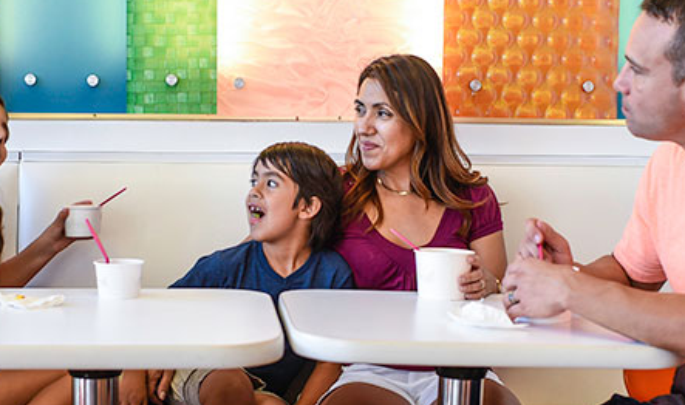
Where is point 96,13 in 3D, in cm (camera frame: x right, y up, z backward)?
(-74, 57, -282)

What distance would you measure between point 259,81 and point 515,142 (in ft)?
2.63

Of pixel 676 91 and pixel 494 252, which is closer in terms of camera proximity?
pixel 676 91

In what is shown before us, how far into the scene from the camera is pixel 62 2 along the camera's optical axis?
2802 millimetres

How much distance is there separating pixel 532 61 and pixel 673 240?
1.28 meters

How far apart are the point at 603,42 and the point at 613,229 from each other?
69 centimetres

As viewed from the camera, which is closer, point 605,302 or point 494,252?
point 605,302

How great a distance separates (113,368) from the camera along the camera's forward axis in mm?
1292

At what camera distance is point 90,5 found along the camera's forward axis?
2.81 m

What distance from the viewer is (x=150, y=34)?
2829 millimetres

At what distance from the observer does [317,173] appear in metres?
2.27

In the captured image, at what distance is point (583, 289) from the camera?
56.7 inches

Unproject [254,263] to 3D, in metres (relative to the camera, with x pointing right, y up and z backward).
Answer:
(-0.21, -0.15, -2.27)

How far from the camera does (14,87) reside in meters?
2.80

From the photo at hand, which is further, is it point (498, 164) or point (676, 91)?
point (498, 164)

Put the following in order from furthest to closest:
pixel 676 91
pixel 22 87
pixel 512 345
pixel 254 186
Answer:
pixel 22 87 → pixel 254 186 → pixel 676 91 → pixel 512 345

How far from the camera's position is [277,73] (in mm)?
2882

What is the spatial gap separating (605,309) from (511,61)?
1631 millimetres

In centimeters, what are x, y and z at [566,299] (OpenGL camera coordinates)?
(34, -15, -145)

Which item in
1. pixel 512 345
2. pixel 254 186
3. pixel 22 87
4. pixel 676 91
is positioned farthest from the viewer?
pixel 22 87

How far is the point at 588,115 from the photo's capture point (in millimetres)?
2981

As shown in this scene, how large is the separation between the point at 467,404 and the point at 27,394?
103cm

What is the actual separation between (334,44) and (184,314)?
154 centimetres
